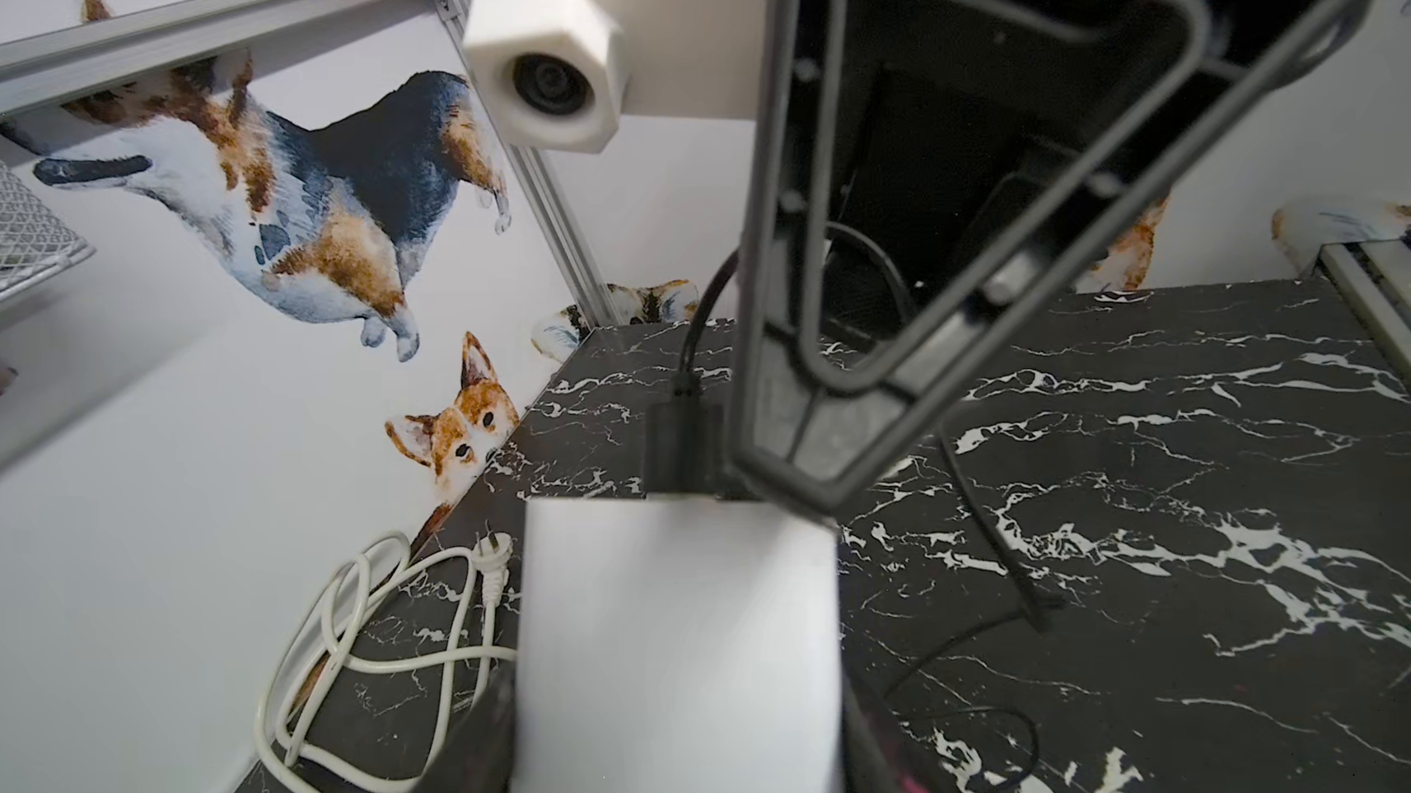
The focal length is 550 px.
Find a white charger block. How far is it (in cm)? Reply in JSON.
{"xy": [678, 646], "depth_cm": 7.1}
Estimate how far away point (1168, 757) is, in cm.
24.9
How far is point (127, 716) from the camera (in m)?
0.378
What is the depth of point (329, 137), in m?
0.506
